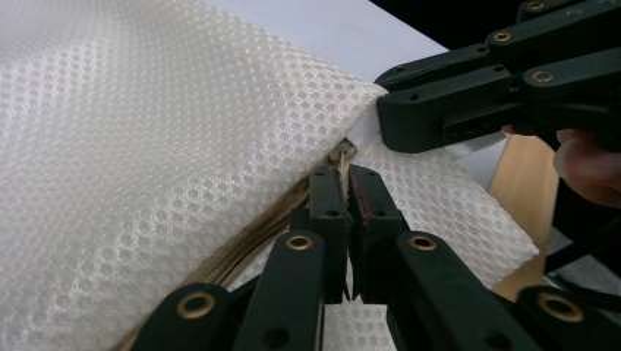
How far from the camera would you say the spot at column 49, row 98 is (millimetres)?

164 millimetres

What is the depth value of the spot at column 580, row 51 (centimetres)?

12.4 centimetres

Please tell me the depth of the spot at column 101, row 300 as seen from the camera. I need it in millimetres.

101 millimetres

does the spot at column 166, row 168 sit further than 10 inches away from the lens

no

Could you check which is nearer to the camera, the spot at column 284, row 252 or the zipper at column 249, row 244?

the spot at column 284, row 252

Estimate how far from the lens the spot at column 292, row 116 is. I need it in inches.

5.0 inches

